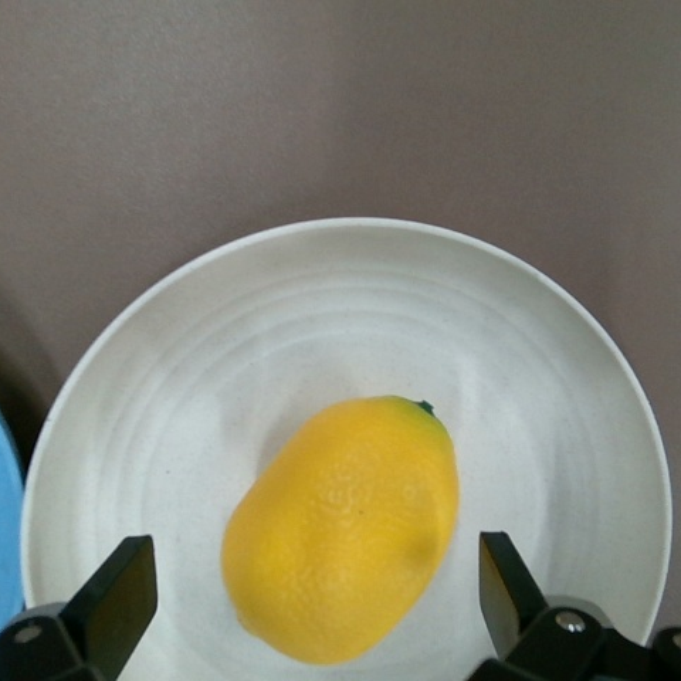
Tell me how wide the lemon is.
=> About 8.4 centimetres.
How far into the scene is the lemon, counting from the camera?
=> About 15.3 centimetres.
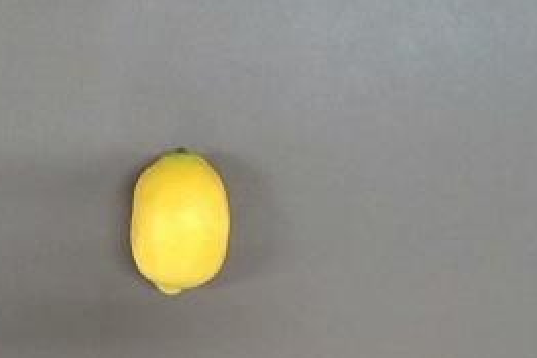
How far into the scene is the lemon, counting from the camera?
=> About 46.8 centimetres.
